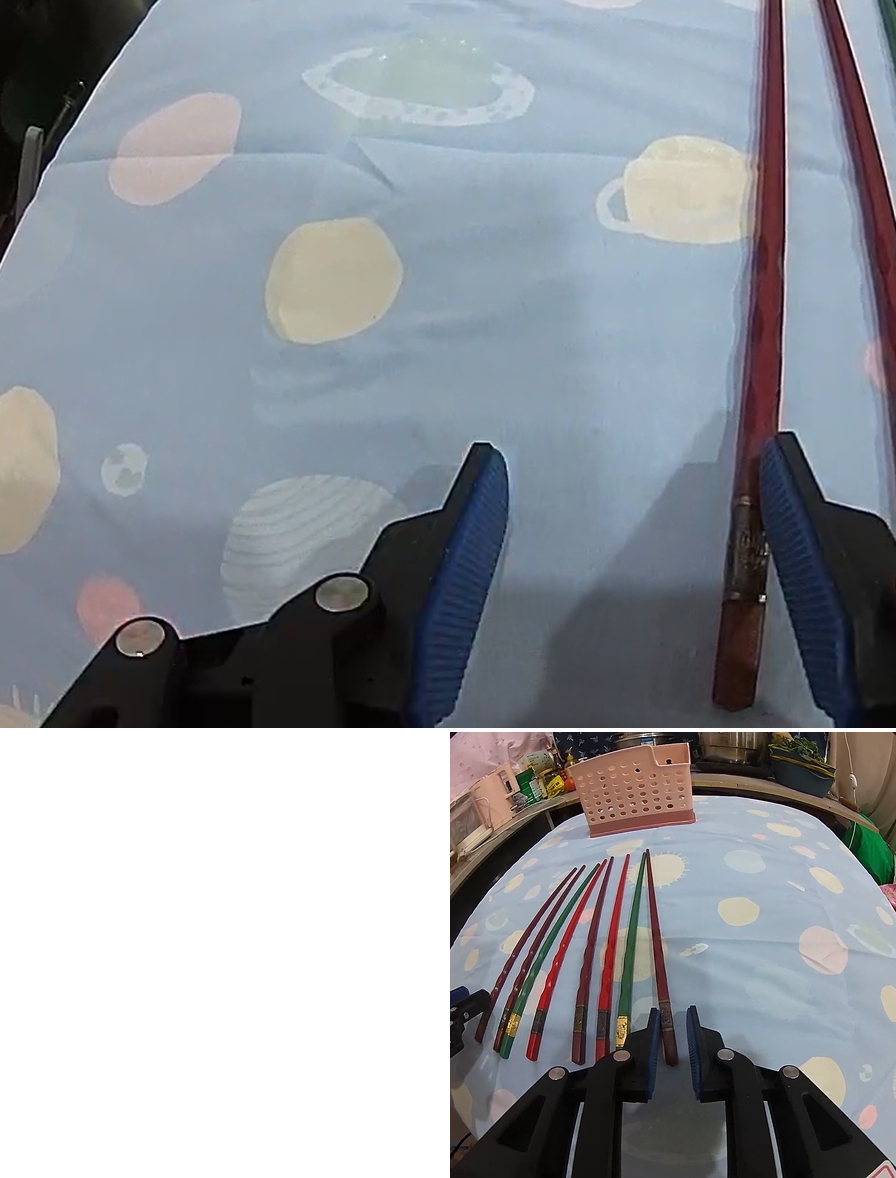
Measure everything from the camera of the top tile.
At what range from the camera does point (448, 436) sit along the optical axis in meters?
0.144

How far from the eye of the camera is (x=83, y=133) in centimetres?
22.2

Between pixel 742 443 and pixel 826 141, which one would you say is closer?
pixel 742 443

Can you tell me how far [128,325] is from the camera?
0.177 metres

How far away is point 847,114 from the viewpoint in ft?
0.504

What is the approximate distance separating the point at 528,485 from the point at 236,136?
0.135m

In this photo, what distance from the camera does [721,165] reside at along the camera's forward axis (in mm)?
156

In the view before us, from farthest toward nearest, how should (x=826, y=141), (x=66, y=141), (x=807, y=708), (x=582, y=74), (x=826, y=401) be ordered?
(x=66, y=141) > (x=582, y=74) > (x=826, y=141) > (x=826, y=401) > (x=807, y=708)

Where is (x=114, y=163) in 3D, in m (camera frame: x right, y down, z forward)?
(-0.113, -0.060, 0.208)

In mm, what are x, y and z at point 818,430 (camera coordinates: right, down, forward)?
(71, 15, 125)

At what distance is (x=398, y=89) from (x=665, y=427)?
121 millimetres

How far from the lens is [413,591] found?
8.7 centimetres

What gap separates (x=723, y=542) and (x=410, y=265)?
0.091m

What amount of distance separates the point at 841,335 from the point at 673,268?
1.56 inches

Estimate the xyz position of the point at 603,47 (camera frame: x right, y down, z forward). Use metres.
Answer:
(0.041, -0.089, 0.182)

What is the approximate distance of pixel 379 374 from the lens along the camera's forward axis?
153 mm

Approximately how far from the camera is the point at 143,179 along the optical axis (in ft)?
0.658

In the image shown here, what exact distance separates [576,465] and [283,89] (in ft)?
0.474

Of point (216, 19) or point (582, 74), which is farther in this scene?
point (216, 19)

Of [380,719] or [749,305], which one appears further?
[749,305]

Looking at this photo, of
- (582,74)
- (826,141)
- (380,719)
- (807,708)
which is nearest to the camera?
(380,719)

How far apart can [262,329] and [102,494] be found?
0.192 ft

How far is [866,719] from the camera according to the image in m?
0.058
